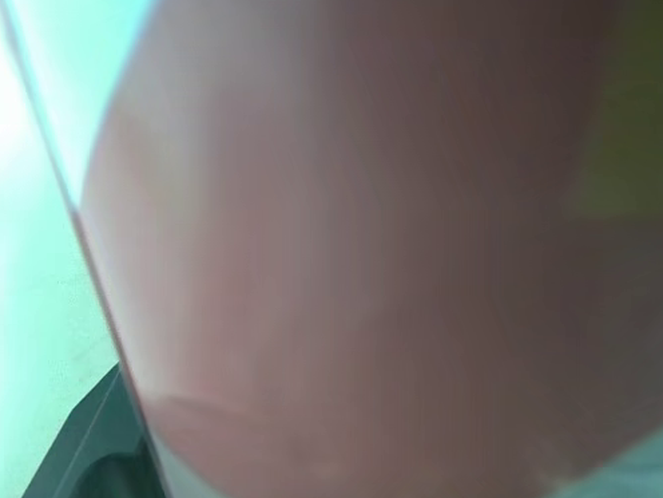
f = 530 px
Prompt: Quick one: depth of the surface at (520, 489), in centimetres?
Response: Its depth is about 6.1 cm.

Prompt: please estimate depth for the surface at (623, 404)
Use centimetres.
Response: 5.8 cm or so.

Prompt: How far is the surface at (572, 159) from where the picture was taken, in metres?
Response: Somewhere near 0.053 m.

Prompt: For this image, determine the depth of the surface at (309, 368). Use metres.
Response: Approximately 0.061 m.

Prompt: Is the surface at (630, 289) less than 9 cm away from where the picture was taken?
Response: Yes

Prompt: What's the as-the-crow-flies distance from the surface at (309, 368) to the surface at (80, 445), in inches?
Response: Looks like 1.2 in.

